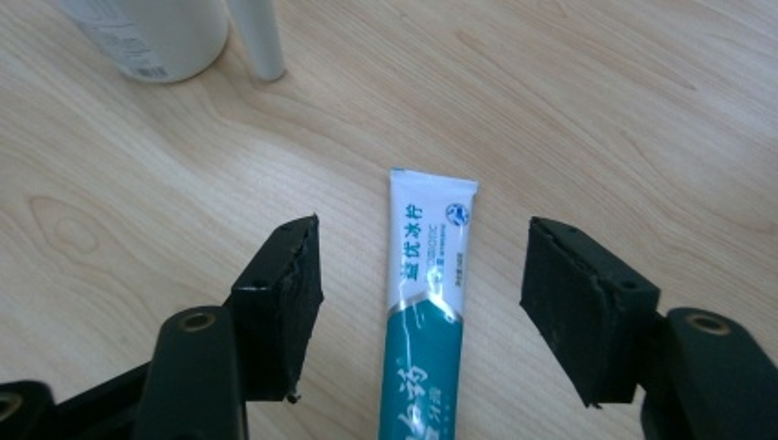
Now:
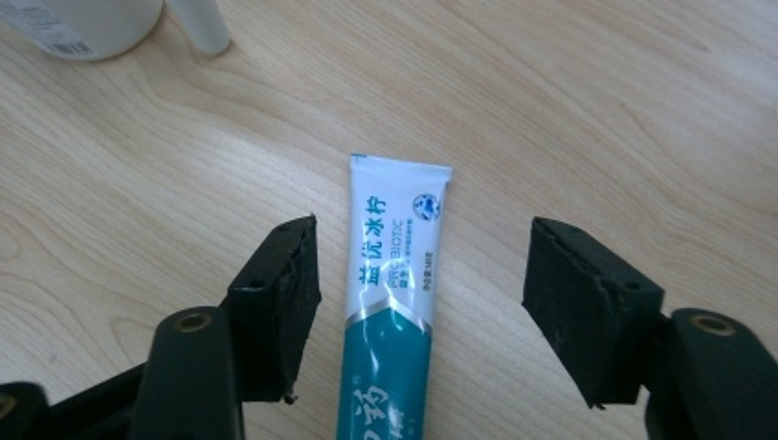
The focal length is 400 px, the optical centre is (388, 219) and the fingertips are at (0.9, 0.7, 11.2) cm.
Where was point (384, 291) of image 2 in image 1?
[421, 285]
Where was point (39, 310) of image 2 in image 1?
[112, 298]
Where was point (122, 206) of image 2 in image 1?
[186, 208]
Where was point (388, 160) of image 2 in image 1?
[423, 174]
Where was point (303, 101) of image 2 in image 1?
[347, 122]
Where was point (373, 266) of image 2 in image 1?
[412, 263]
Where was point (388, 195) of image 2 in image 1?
[424, 203]
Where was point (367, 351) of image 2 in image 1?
[408, 337]
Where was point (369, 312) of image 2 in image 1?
[408, 303]
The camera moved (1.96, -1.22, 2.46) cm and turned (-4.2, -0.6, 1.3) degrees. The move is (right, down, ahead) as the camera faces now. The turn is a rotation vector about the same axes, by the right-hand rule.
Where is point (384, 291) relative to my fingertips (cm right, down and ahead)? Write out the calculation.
Match in image 1: (421, 285)
Lens distortion: small
Corrected for the turn = (421, 285) rotated by (4.2, 0.6, -1.3) degrees = (426, 254)
Parallax in x = 426 - 384 = 42 px
Pixels from centre = 426 - 388 = 38 px
Depth = (focal length × move right - pixels from centre × move ahead) / parallax = (400 × 1.96 - 38 × 2.46) / 42 = (784 - 93.48) / 42 = 690.52 / 42 = 16.4 cm
Right of the camera = (x - centre x) × depth / focal length = (384 - 388) × 16.4 / 400 = -0.2 cm
Down from the camera = (y - centre y) × depth / focal length = (291 - 219) × 16.4 / 400 = 3.0 cm
From the fingertips = (right, down, depth) - fingertips = (-0.2, 3.0, 16.4) - (0.9, 0.7, 11.2) = (-1.1, 2.3, 5.2) cm
Between the fingers? no
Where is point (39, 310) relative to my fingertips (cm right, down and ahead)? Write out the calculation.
Match in image 1: (112, 298)
Lens distortion: small
Corrected for the turn = (112, 298) rotated by (4.2, 0.6, -1.3) degrees = (123, 274)
Parallax in x = 123 - 39 = 84 px
Pixels from centre = 123 - 388 = -265 px
Depth = (focal length × move right - pixels from centre × move ahead) / parallax = (400 × 1.96 - (-265) × 2.46) / 84 = (784 - (-651.9)) / 84 = 1435.9 / 84 = 17.1 cm
Right of the camera ≈ -15.1 cm
Down from the camera ≈ 3.9 cm
From the fingertips = (right, down, depth) - fingertips = (-15.1, 3.9, 17.1) - (0.9, 0.7, 11.2) = (-16.0, 3.2, 5.9) cm
Between the fingers? no
